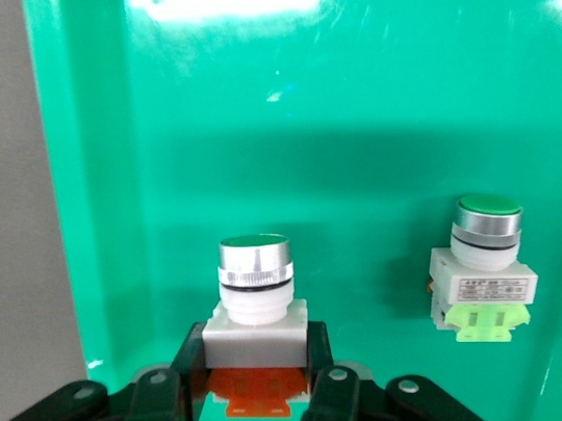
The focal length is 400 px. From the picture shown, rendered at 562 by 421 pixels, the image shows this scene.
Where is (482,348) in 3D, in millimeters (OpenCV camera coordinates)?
(107, 74, 212)

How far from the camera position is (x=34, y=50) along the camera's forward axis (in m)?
0.143

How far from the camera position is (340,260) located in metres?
0.199

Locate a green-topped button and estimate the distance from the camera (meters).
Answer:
(254,268), 0.140 meters

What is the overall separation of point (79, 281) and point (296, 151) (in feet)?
0.360

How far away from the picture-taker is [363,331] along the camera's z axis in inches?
8.32

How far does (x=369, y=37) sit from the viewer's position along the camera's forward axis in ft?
0.542

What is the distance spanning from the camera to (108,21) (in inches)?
6.23

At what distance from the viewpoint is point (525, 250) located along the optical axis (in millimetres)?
193

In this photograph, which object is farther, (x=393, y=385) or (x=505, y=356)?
(x=505, y=356)

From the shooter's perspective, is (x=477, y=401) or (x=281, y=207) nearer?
(x=281, y=207)

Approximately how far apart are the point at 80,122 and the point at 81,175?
21 millimetres

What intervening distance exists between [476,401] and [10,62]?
28.8 cm

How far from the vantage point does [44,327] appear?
220mm

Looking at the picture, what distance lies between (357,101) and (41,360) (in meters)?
0.221

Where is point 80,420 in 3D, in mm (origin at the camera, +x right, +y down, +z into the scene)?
(-51, 54, 102)

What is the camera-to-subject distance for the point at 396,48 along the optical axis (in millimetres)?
166

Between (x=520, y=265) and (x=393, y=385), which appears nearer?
(x=393, y=385)
